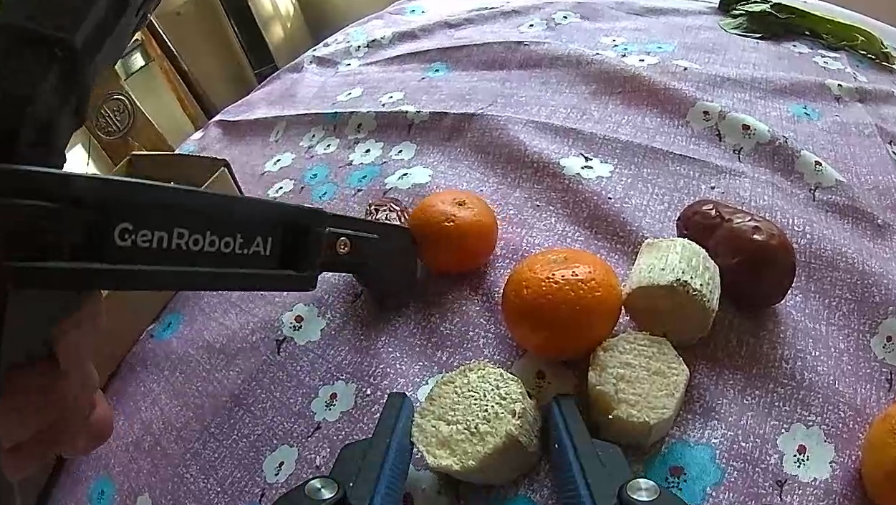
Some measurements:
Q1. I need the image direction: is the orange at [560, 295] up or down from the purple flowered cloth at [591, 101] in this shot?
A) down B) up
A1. A

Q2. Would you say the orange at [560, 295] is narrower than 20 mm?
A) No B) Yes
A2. A

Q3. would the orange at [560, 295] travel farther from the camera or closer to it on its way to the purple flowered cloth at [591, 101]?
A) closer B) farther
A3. B

